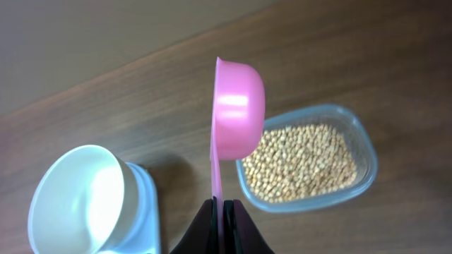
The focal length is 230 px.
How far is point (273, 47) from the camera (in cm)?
44.3
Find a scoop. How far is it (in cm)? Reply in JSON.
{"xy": [239, 94], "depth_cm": 11.4}
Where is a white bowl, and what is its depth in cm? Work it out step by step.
Pixel: (82, 214)
Opposite edges: (32, 199), (138, 199)
Span in pixels = 138 - 32 = 106 px
Real span ≈ 16.7 cm
Distance = focal length × real span / span in pixels = 230 × 16.7 / 106 = 36.2 cm
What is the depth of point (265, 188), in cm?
28.7
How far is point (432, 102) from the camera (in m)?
0.322
